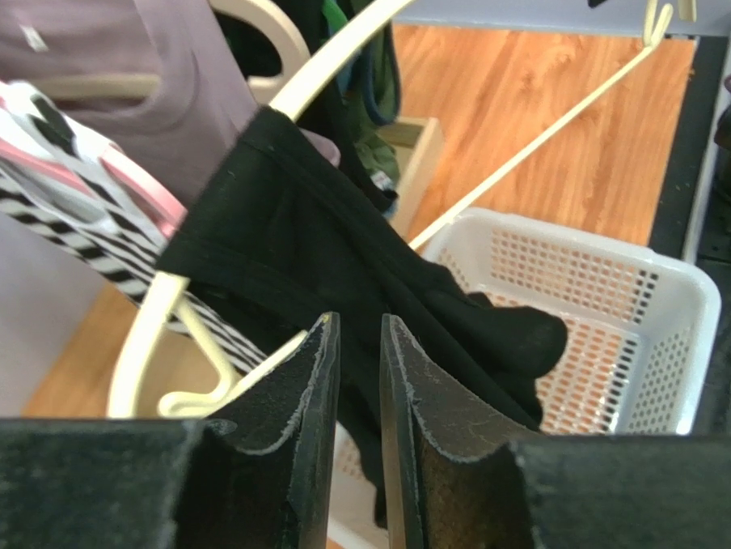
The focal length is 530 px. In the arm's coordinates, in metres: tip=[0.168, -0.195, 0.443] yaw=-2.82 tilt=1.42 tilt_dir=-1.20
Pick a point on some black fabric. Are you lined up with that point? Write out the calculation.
Black fabric: at (289, 252)
Where the gripper would land if lowered straight down: (487, 504)
Offset right in the picture ~ -0.038 m
Offset up in the picture ~ 0.047 m
Picture right, in the arm's axes = (cos(yaw), sin(yaw)) = (cos(-2.82), sin(-2.82)) = (-0.949, -0.316)
Picture up, in the arm's axes = (-sin(yaw), cos(yaw)) = (0.316, -0.949)
Move = offset right * picture right + offset up * picture up = -0.038 * (-0.949, -0.316) + 0.047 * (0.316, -0.949) = (0.051, -0.033) m
Goal = tip + move = (0.168, -0.195) + (0.051, -0.033) = (0.219, -0.228) m
Length of the move = sqrt(0.051**2 + (-0.033)**2) = 0.061 m
Lined up (within 0.02 m)? 0.061 >= 0.02, so no
